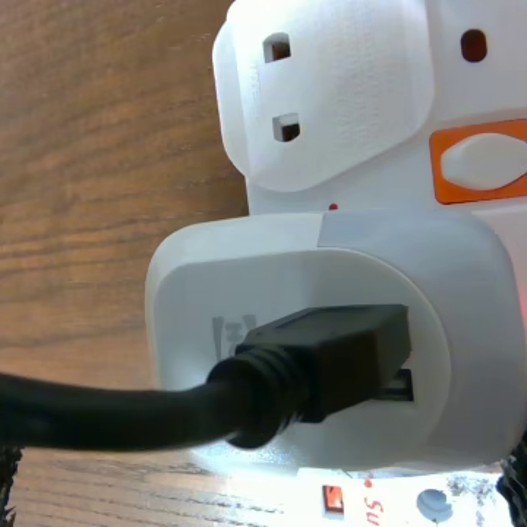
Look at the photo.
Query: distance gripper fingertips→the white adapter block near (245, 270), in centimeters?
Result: 3.6 cm
